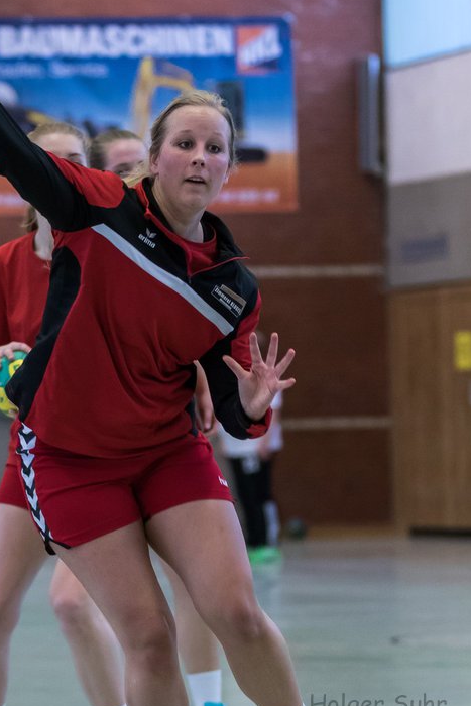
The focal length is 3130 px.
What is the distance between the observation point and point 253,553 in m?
26.7

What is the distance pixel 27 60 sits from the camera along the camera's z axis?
1293 inches

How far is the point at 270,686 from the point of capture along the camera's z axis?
6.77 m

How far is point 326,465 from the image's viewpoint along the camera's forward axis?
3459 cm

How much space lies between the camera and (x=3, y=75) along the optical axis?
32811mm

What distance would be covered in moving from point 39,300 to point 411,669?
4.81 metres

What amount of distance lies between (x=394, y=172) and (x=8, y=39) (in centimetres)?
462

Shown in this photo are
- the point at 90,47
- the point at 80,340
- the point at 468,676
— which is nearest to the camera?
the point at 80,340

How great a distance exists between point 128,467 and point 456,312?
26297 millimetres

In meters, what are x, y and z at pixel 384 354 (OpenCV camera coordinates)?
(1.66, 0.02, 34.86)

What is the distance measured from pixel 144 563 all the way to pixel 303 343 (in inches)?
1094

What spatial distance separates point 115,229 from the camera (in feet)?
21.3

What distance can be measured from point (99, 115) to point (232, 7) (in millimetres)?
2083

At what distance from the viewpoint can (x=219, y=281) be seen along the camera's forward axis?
6.67 meters

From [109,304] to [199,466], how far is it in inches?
18.6

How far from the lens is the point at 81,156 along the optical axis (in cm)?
853

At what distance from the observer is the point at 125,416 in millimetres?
6590

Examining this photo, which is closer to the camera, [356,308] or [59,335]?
[59,335]

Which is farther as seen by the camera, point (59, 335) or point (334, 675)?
point (334, 675)

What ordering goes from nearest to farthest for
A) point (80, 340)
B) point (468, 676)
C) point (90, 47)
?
point (80, 340)
point (468, 676)
point (90, 47)

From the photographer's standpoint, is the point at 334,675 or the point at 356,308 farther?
the point at 356,308

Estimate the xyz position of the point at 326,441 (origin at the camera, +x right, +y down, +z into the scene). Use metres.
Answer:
(1.00, 0.97, 34.59)

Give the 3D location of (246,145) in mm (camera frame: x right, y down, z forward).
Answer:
(119, -2234, 33773)
